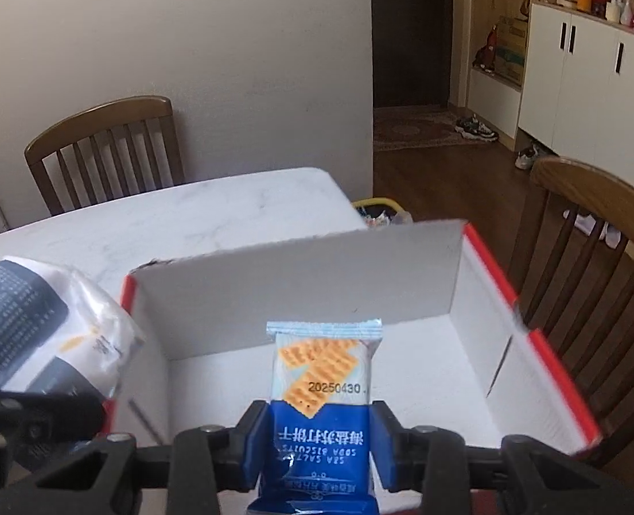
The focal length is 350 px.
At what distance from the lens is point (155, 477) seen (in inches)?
3.02

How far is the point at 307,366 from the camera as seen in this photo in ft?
0.423

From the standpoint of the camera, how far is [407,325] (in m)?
0.332

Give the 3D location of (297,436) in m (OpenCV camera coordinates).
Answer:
(-0.007, 0.062, 0.115)

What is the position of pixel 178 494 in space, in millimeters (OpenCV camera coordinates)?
(-30, 49, 60)

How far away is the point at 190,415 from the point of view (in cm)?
27.4

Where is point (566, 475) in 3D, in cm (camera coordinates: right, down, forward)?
(6.4, 5.3, 6.3)

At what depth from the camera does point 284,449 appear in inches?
4.43

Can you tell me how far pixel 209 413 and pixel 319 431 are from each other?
19.9 centimetres

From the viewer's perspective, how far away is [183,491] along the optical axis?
0.200 feet

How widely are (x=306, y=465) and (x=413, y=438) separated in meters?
0.042

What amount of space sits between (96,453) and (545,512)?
10.7 cm

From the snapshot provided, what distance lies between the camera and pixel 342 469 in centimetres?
10.8

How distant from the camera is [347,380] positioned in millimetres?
125

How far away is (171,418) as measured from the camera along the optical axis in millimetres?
273
